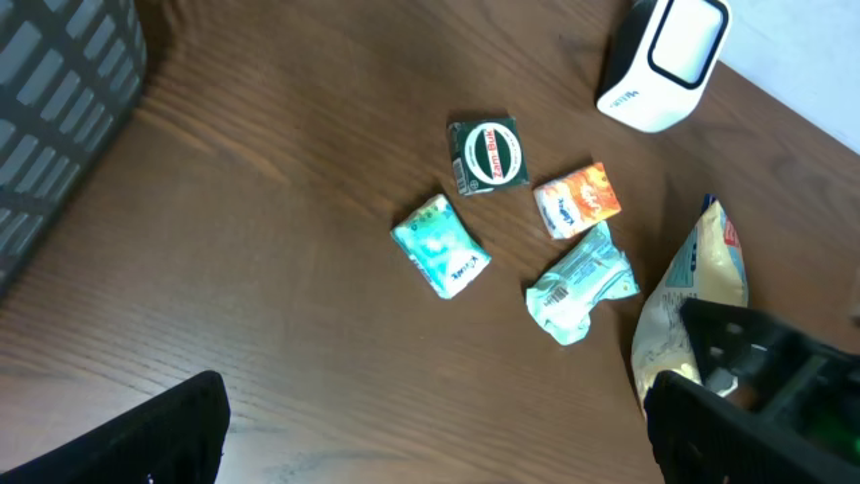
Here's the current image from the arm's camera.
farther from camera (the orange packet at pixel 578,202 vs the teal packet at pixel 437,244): orange packet
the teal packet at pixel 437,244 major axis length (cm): 7.6
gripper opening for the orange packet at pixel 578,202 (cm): 5.2
